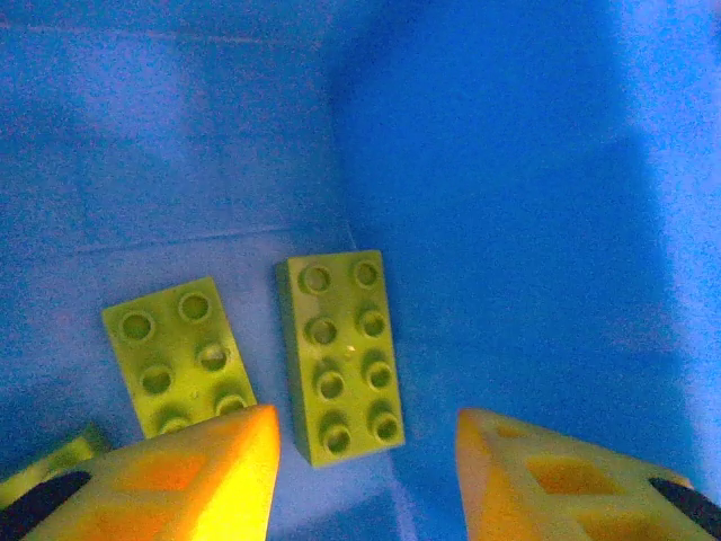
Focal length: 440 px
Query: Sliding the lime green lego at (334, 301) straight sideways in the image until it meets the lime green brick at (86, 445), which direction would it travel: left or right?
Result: left
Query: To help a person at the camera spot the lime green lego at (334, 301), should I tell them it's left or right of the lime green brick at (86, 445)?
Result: right
